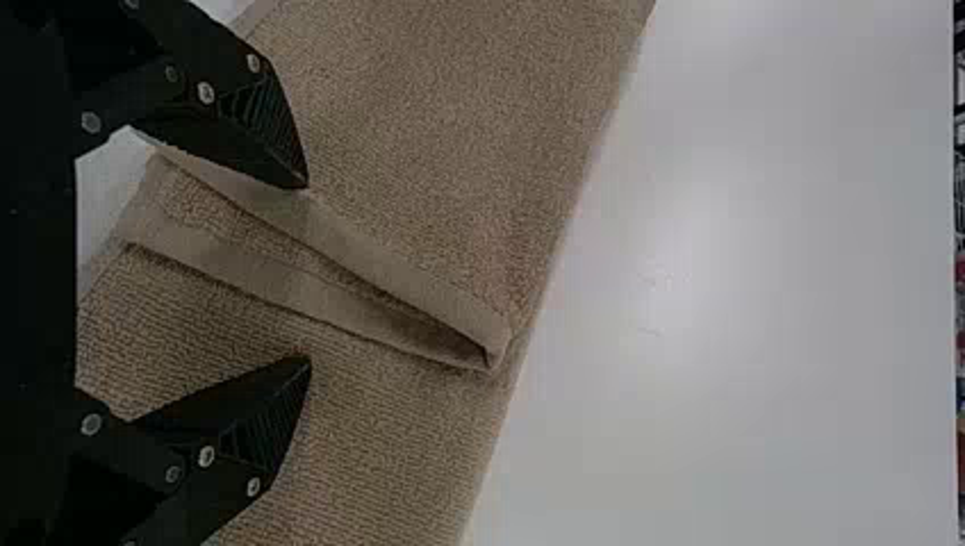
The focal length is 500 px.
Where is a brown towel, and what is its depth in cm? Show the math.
Location: (376, 271)
Opposite edges: (148, 169), (536, 307)
Apparent size = sqrt((536 - 148)^2 + (307 - 169)^2) = 412 px
True size: about 16.4 cm
Depth = focal length * true size / apparent size = 500 * 16.4 / 412 = 19.9 cm
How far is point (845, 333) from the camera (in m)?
0.332
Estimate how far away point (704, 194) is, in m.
0.307
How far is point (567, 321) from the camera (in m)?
0.248
